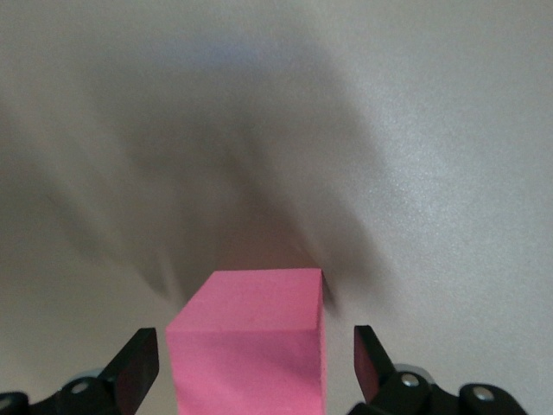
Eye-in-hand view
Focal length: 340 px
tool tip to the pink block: 4.9 cm
